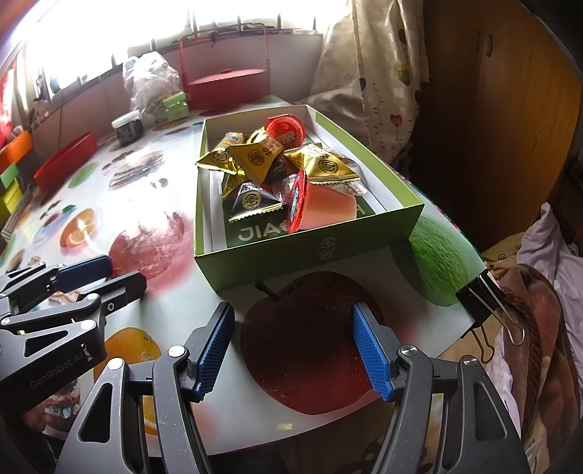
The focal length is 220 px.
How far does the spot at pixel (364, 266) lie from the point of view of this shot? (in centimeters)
14.4 cm
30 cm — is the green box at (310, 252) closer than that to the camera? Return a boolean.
true
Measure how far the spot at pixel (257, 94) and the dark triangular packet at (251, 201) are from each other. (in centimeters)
46.6 cm
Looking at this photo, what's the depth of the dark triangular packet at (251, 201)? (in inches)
6.1 in
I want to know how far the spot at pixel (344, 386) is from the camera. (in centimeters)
9.8 cm
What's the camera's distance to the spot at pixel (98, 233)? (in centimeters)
17.4 cm
